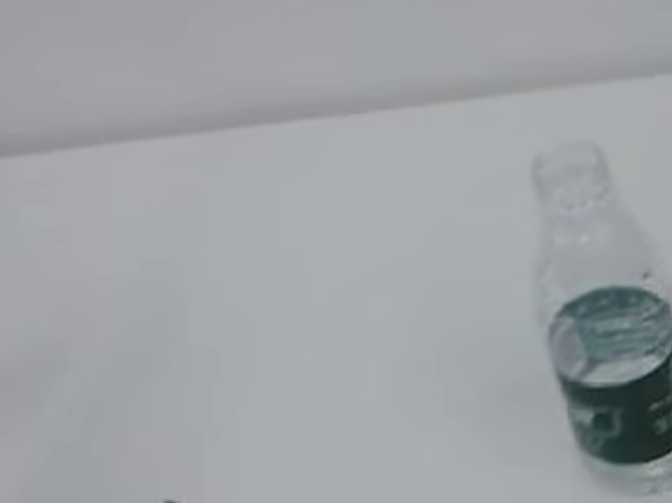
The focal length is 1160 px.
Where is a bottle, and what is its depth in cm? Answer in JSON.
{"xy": [599, 288], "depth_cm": 46.3}
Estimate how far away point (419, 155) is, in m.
0.748
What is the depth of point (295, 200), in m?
0.736
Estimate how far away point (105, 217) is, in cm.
75.3
